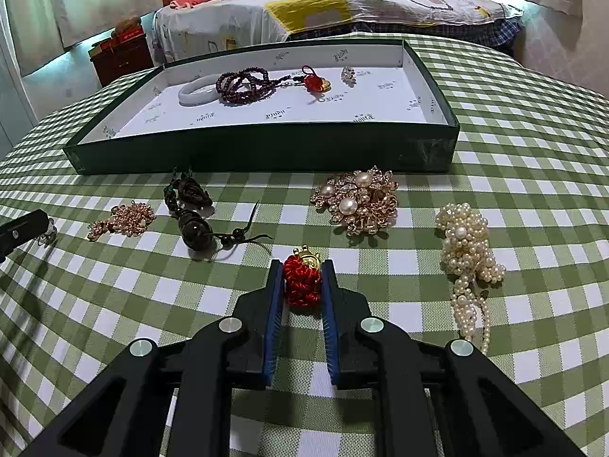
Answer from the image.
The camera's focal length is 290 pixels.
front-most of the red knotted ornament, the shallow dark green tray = red knotted ornament
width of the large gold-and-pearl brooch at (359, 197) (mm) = 44
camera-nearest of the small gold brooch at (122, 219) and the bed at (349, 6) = small gold brooch
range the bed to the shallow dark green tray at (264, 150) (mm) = 627
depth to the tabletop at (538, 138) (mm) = 192
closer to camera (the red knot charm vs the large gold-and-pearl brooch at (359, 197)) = large gold-and-pearl brooch
